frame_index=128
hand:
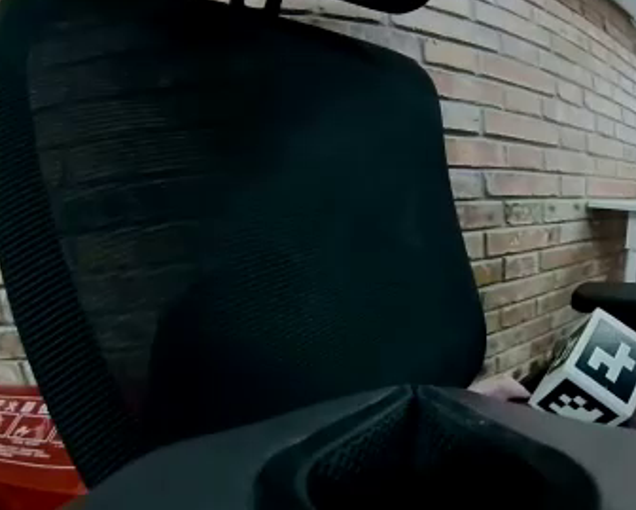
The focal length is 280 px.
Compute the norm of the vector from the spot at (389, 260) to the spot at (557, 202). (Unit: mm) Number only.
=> 502
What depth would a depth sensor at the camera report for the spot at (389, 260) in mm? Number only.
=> 377
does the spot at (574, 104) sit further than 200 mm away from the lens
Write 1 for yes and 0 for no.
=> 1
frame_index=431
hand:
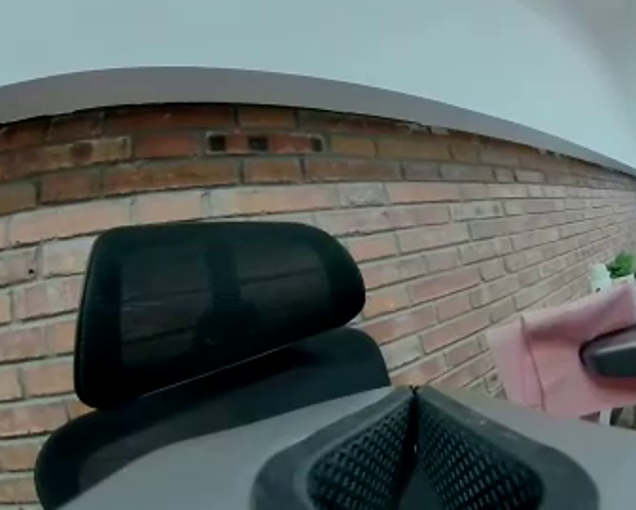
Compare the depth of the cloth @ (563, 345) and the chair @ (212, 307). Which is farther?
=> chair
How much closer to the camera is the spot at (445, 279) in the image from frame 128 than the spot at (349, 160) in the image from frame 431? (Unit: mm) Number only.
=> 213
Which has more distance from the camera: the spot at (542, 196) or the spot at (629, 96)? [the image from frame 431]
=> spot at (629, 96)
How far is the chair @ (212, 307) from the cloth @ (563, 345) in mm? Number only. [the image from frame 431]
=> 337
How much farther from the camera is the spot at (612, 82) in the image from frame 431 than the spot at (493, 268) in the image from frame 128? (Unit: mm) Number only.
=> 571
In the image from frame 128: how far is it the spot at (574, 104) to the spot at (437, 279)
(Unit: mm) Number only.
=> 608
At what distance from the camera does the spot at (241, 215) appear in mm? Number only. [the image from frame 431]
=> 532
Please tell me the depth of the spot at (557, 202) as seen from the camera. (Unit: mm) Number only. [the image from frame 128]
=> 512
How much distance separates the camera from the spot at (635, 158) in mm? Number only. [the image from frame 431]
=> 1130
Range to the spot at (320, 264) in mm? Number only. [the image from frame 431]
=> 411
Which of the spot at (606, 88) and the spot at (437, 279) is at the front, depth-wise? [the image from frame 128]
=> spot at (437, 279)
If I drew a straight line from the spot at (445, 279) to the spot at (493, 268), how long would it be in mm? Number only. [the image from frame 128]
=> 209
